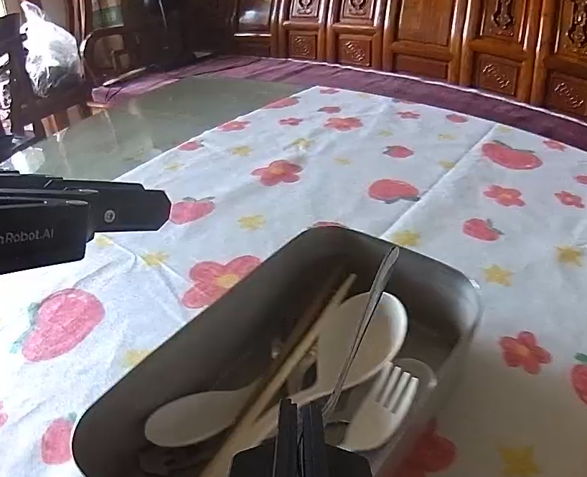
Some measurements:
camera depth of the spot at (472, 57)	115.3 centimetres
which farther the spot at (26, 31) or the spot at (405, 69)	The spot at (26, 31)
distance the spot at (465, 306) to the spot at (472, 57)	116.7 centimetres
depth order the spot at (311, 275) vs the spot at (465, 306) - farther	The spot at (311, 275)
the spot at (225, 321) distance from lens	24.3 centimetres
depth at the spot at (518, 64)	106.8 centimetres
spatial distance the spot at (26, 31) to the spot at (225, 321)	200.1 centimetres
